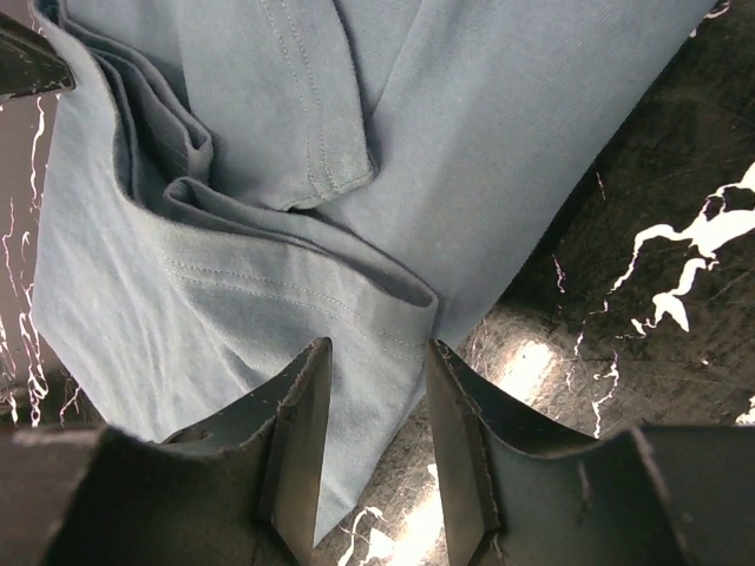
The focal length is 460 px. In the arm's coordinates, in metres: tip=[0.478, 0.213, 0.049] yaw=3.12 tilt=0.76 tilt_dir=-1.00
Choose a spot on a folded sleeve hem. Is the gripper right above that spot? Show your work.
Folded sleeve hem: pixel (395, 309)
Going straight down, the gripper lands at: (388, 339)
Offset right in the image ≈ 0.003 m
Offset up in the image ≈ 0.012 m
Image right, in the arm's axes = (cos(yaw), sin(yaw)) = (cos(3.12), sin(3.12)) = (-1.000, 0.022)
Image up, in the arm's axes = (-sin(yaw), cos(yaw)) = (-0.022, -1.000)
Move = offset right × image right + offset up × image up = 0.003 × (-1.000, 0.022) + 0.012 × (-0.022, -1.000) = (-0.003, -0.012) m
Target = tip + move = (0.478, 0.213) + (-0.003, -0.012) = (0.475, 0.201) m
Length of the move = √((-0.003)² + (-0.012)²) = 0.012 m
Lined up (within 0.02 m)? 0.012 < 0.02, so yes
